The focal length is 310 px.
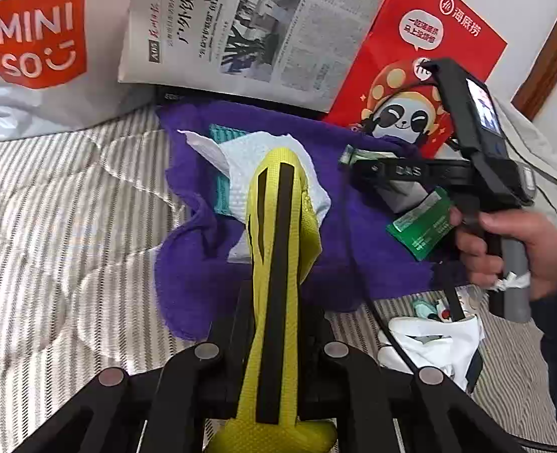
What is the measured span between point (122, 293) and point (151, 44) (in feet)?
0.639

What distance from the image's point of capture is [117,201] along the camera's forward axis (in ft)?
0.741

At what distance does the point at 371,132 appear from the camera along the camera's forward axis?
0.407 metres

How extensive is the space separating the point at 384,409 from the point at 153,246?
19.7cm

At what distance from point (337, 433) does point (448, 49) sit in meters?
0.449

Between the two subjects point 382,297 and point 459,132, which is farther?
point 382,297

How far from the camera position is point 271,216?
0.095m

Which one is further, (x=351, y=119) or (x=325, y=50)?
(x=351, y=119)

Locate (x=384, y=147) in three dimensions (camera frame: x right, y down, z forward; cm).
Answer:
(15.0, -11.0, 40.5)

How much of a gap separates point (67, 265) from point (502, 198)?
311mm

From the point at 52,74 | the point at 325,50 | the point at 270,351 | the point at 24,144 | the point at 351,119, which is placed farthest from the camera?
the point at 351,119

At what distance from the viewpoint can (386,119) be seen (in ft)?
1.292

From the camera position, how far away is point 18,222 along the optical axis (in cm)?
17.4

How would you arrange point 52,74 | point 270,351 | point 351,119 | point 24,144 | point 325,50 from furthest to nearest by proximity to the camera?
point 351,119
point 325,50
point 24,144
point 52,74
point 270,351

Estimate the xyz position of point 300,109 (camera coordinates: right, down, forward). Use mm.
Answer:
(28, -145, 365)

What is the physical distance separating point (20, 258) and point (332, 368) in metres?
0.214

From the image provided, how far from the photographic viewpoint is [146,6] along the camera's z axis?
19.1 cm

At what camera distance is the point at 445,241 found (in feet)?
1.125

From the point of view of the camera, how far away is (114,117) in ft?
0.922

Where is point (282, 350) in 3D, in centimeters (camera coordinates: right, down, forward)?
(0.1, 3.1, 7.3)

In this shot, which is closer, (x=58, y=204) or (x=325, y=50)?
(x=58, y=204)

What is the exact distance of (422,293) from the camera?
28.9 centimetres

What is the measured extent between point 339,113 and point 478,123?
0.716ft
